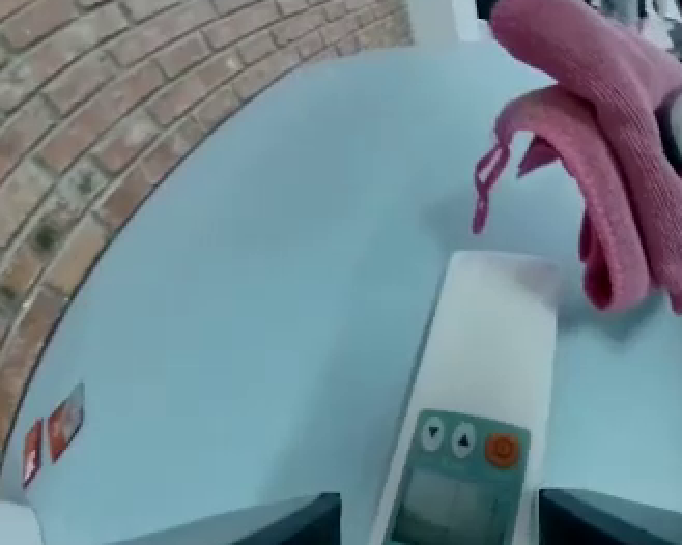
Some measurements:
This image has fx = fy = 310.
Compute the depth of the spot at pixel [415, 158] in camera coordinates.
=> 258 millimeters
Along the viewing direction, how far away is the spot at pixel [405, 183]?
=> 240 millimeters
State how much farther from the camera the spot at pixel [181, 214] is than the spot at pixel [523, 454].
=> 304 millimeters
